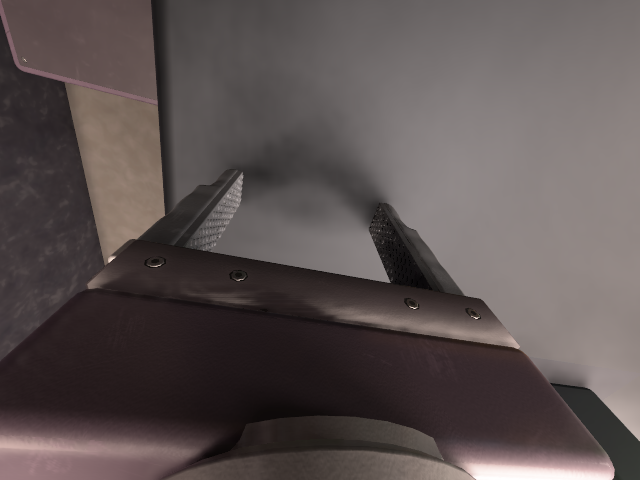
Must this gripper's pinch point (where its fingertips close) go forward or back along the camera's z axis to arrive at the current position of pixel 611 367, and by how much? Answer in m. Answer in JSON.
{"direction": "forward", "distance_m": 0.120}

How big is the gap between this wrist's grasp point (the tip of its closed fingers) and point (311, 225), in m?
0.019

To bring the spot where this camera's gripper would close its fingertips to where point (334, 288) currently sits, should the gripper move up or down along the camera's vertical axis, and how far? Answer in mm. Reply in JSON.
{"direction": "down", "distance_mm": 41}

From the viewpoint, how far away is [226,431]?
0.038 meters

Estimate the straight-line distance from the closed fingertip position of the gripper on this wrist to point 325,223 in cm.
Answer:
2.1

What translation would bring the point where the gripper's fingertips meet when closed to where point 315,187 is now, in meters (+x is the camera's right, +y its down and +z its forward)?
(0.004, -0.010, -0.005)

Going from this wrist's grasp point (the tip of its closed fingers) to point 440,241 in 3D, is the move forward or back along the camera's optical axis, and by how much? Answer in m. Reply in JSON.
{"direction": "forward", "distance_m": 0.022}

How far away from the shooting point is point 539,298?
0.792 ft

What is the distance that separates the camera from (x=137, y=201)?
995 millimetres

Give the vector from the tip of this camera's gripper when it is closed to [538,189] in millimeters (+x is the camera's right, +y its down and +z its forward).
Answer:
(166, -10, 1)

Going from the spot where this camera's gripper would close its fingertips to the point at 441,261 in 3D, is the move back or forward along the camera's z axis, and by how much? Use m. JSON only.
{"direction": "forward", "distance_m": 0.032}

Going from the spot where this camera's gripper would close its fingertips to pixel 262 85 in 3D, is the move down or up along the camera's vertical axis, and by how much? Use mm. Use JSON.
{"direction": "up", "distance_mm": 62}

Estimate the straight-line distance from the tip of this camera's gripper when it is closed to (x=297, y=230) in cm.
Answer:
2.5

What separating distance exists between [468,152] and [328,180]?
9.5 centimetres

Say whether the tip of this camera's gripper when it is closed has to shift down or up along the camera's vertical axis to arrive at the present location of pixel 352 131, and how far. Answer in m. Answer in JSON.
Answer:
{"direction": "up", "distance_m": 0.042}

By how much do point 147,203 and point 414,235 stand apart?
1135 millimetres

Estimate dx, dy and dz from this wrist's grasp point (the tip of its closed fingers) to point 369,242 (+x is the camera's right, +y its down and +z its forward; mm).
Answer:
(47, 29, 20)

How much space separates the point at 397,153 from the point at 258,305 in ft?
0.480

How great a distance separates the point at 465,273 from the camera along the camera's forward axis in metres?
0.223

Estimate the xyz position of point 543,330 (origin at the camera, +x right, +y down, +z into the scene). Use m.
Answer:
(0.234, 0.095, 0.266)
